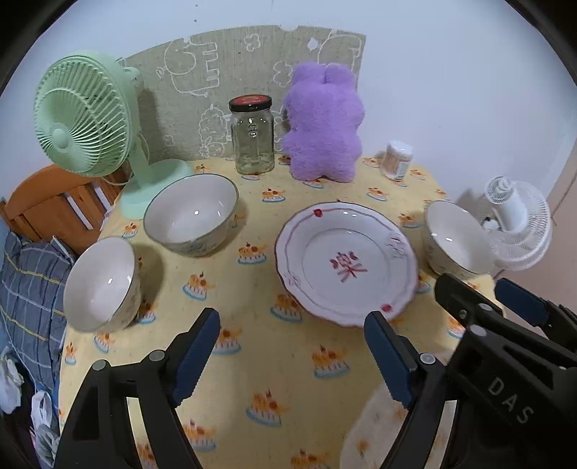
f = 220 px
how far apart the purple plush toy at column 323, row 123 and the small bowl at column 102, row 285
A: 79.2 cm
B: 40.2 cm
B
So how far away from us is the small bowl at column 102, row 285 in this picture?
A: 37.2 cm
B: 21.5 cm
B
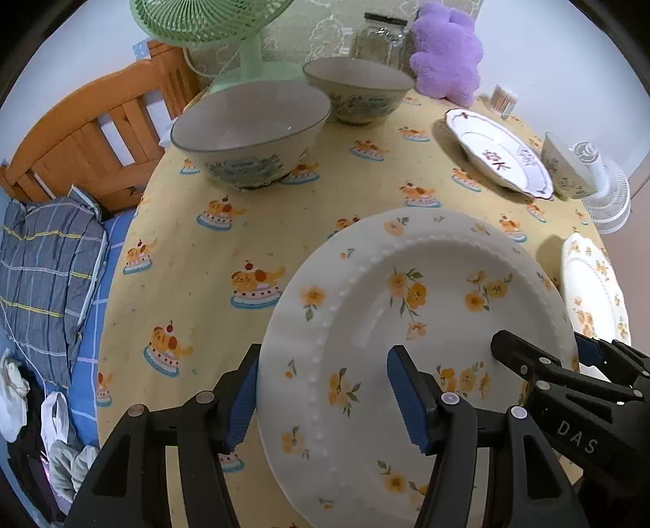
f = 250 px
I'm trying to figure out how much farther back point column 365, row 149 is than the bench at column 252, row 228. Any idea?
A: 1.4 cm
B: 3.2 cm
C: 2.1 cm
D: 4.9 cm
D
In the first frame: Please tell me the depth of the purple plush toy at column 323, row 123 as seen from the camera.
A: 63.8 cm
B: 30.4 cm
B
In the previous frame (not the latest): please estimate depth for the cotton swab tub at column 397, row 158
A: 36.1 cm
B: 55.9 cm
A
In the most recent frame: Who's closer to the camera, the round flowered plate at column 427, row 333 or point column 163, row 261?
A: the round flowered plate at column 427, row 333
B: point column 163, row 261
A
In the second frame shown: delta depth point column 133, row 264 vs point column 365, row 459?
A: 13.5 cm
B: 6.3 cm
B
